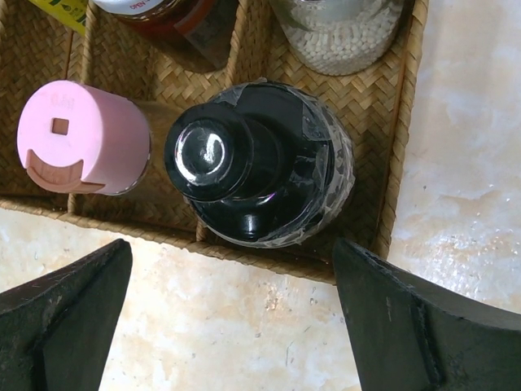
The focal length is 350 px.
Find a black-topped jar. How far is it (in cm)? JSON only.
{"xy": [259, 158], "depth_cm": 9.2}
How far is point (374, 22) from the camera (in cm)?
15.9
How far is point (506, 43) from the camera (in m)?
0.19
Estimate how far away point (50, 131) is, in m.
0.15
